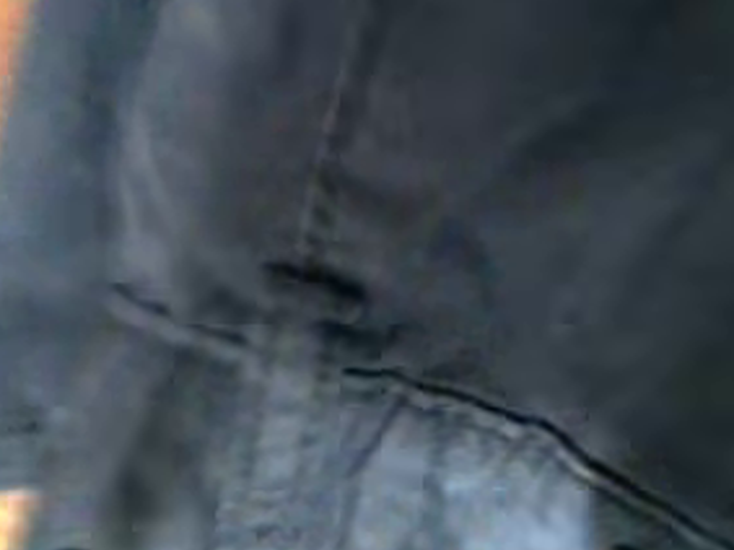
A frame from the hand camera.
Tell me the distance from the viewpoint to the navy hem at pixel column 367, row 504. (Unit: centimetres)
10.5 cm.
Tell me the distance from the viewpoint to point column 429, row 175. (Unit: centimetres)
9.9 cm.
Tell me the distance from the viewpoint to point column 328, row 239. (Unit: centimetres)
10.2 cm.
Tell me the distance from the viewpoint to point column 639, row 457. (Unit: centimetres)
9.6 cm.
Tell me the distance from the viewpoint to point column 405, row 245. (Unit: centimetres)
10.1 cm.
